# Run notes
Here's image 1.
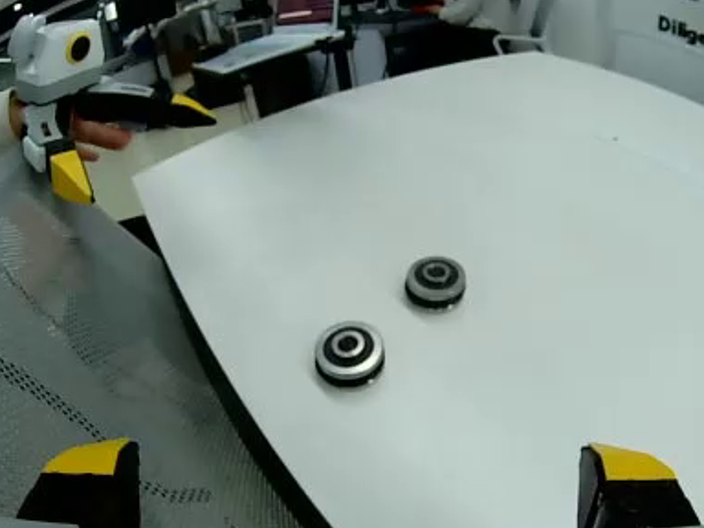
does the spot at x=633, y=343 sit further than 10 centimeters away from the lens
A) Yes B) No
A) Yes
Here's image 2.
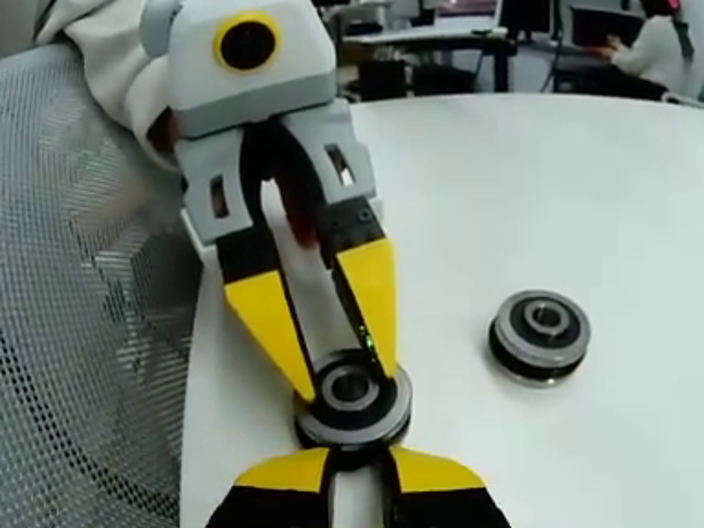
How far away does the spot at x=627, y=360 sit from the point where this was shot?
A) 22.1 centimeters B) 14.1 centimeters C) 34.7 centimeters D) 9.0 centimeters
B) 14.1 centimeters
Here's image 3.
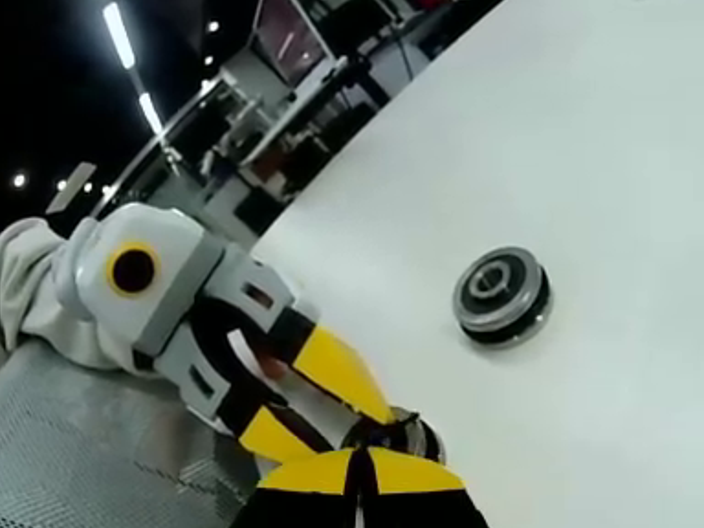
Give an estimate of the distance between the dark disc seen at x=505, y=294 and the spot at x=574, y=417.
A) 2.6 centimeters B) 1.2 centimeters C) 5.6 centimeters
C) 5.6 centimeters
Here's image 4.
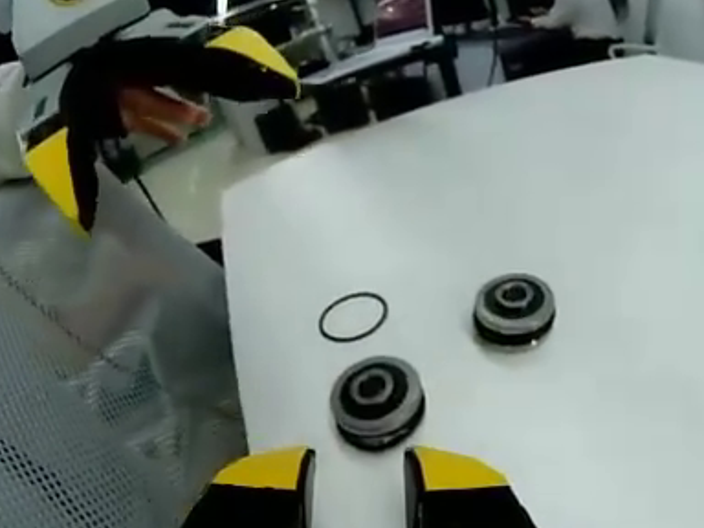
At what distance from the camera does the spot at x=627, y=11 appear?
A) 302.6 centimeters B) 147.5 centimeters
B) 147.5 centimeters
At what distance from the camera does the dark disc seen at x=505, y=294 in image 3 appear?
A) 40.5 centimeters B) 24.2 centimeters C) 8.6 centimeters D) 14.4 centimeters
D) 14.4 centimeters
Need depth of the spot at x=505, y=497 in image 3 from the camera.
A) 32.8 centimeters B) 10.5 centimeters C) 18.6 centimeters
B) 10.5 centimeters
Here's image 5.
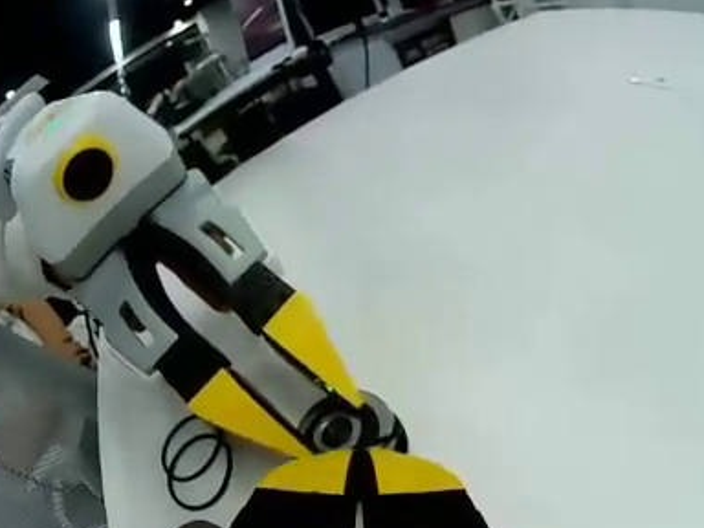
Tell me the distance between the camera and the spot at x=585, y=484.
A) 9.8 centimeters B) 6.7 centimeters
A) 9.8 centimeters
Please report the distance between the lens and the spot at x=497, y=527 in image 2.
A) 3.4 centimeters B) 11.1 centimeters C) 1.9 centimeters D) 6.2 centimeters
D) 6.2 centimeters
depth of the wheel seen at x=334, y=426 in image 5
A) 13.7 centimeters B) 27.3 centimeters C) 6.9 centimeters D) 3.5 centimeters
A) 13.7 centimeters
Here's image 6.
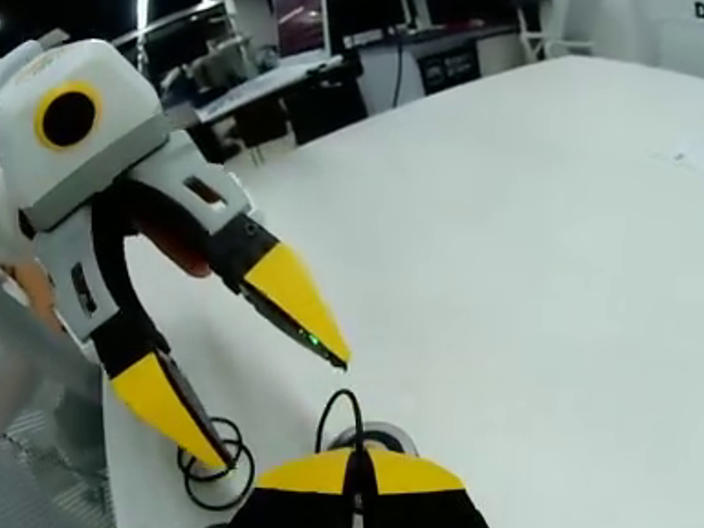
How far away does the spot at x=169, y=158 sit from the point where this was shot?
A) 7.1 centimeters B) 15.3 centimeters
B) 15.3 centimeters
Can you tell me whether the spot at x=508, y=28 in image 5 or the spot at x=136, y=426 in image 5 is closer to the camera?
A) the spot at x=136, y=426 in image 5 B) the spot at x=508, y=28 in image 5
A) the spot at x=136, y=426 in image 5
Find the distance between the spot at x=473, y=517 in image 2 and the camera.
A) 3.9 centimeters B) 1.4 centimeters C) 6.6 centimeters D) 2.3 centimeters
C) 6.6 centimeters
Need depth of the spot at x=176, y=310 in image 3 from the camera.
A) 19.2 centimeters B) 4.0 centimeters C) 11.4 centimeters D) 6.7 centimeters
A) 19.2 centimeters
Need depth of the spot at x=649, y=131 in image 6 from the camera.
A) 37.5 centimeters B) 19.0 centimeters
A) 37.5 centimeters
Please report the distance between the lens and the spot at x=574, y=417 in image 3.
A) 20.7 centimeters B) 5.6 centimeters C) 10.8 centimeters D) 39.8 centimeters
C) 10.8 centimeters
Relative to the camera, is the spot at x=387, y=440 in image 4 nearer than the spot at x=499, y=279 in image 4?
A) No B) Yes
B) Yes
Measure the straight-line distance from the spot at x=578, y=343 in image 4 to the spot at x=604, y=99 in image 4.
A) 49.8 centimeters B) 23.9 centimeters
A) 49.8 centimeters
